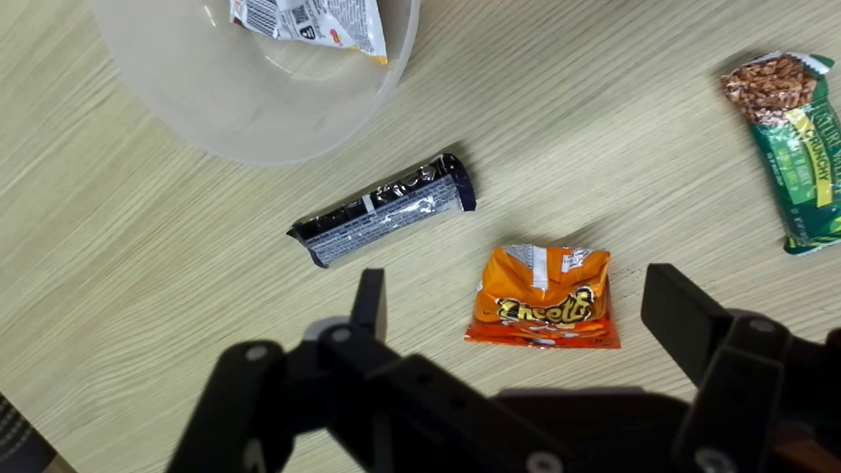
Give an estimate of the distance between the bag at (545,299) and the black bar at (387,209). Give it in cm.
~13.3cm
Before the grasp: does the bag fit within a 4cm grip aperture? True or false?
false
Could you estimate how far the black bar is from the camera (cm)?
~36.3cm
Which lies at the greater depth: the bag or the table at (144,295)?
the table
